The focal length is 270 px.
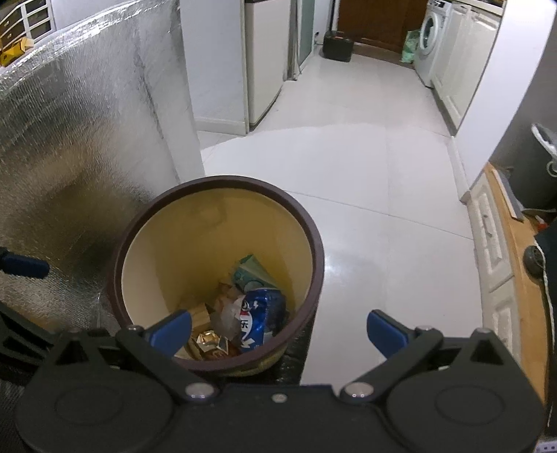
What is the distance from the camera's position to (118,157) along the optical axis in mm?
352

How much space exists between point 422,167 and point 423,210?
29.2 centimetres

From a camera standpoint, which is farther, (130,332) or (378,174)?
(378,174)

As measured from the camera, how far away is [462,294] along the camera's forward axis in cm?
78.9

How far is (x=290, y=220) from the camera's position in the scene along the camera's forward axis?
34.4cm

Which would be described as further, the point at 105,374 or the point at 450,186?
the point at 450,186

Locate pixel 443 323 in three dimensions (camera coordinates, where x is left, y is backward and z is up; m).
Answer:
(-0.543, -0.733, -0.308)

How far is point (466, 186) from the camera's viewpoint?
101.3cm

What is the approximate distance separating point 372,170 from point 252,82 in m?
0.656

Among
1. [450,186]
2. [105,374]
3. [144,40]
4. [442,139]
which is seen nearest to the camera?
[105,374]

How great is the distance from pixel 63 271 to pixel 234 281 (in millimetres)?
287

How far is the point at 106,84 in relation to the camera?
281 millimetres

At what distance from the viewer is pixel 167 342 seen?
98mm

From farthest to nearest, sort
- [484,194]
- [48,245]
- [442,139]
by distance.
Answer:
[442,139]
[484,194]
[48,245]

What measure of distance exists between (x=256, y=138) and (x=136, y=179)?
0.909 metres

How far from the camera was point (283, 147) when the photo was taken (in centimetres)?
120.6

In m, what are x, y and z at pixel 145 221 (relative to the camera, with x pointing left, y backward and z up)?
(0.175, -0.330, 0.009)

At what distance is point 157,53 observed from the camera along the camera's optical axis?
35.8cm

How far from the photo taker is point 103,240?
370 millimetres

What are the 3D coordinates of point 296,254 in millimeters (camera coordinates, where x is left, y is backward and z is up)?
(-25, -365, -38)

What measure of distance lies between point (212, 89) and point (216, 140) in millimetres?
255

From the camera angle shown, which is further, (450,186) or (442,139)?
(442,139)

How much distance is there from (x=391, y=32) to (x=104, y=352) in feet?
10.307
